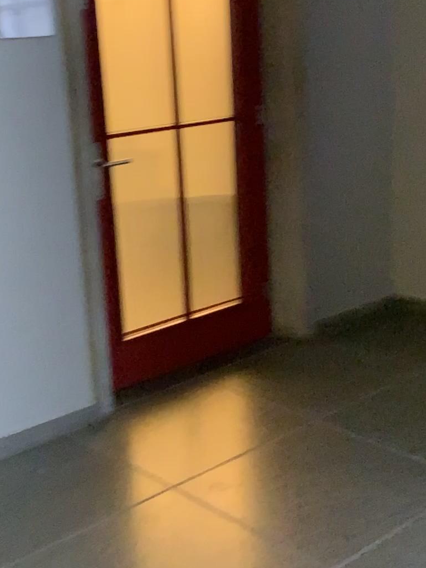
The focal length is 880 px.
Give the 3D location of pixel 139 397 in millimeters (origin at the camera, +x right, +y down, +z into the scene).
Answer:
(-312, 480, 3765)

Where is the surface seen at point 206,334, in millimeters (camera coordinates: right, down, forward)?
(-31, 236, 4164)

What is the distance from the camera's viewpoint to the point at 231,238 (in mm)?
4225

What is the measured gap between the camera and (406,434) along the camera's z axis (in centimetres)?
330

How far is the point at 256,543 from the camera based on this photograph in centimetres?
264

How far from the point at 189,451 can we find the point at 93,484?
1.31ft

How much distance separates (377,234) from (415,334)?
609 mm

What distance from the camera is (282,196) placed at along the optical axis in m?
4.18

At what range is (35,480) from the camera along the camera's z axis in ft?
10.0

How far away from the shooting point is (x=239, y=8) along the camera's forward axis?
4011 millimetres

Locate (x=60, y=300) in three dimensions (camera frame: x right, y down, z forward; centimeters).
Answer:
(-58, 6, 335)

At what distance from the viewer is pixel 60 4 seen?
10.3 ft

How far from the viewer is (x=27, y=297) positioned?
10.6 ft

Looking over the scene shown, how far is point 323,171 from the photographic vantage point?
4301mm
